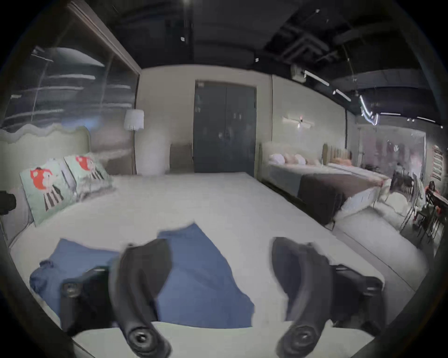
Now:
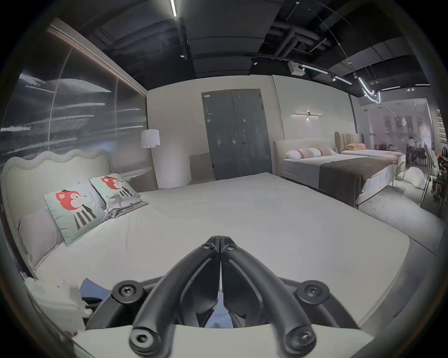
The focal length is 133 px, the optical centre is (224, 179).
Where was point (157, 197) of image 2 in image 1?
[127, 183]
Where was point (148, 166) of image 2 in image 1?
[128, 149]
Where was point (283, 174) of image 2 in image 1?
[263, 177]
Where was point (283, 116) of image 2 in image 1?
[274, 119]
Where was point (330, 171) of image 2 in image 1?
[311, 182]
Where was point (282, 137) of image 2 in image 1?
[269, 139]
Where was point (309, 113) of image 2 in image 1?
[301, 120]
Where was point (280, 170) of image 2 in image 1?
[261, 172]
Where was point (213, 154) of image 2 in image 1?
[196, 145]
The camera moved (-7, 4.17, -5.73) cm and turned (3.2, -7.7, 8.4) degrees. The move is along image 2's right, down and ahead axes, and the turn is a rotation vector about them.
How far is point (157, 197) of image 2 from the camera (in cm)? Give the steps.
Match in image 1: (127, 183)
Lens distortion: too large to triangulate
Estimated depth ≈ 111.6 cm
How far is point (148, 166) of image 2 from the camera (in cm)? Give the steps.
Match in image 1: (128, 149)
Lens distortion: too large to triangulate
Estimated depth ≈ 261.0 cm
